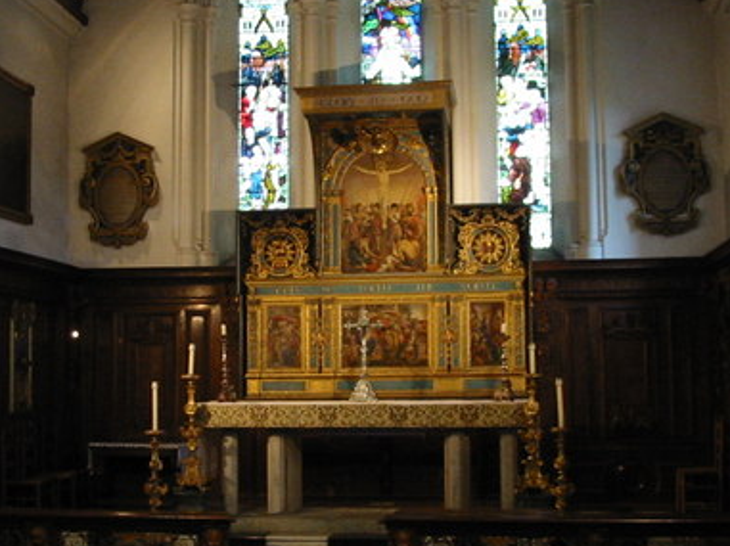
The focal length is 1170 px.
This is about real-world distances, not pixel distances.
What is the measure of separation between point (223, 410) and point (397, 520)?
3.61 metres

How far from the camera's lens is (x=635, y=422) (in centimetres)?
1329

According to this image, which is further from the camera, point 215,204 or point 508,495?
point 215,204

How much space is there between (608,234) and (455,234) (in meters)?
1.90

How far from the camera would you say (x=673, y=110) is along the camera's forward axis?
1379 cm

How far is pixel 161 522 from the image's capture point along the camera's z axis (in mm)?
8018

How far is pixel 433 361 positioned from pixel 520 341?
95 cm

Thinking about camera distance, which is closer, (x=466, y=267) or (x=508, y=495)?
(x=508, y=495)

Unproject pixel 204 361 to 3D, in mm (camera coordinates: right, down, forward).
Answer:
(-1930, 1057, 14005)

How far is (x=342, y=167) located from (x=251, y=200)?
6.40 ft

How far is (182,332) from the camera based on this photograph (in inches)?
551

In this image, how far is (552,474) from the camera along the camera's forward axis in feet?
43.4

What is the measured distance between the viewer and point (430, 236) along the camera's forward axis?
12973mm

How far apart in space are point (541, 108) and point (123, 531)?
27.1 feet

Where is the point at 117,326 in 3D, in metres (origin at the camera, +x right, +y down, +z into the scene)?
(-2.99, 0.65, 14.09)

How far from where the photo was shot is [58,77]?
1425cm

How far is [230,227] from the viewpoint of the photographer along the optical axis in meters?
14.6

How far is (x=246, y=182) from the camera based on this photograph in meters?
14.7

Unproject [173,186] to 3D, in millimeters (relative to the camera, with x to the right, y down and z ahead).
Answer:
(-2340, -1052, 14295)

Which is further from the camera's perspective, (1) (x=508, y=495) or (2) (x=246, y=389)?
(2) (x=246, y=389)

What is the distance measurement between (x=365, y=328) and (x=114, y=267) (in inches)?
142
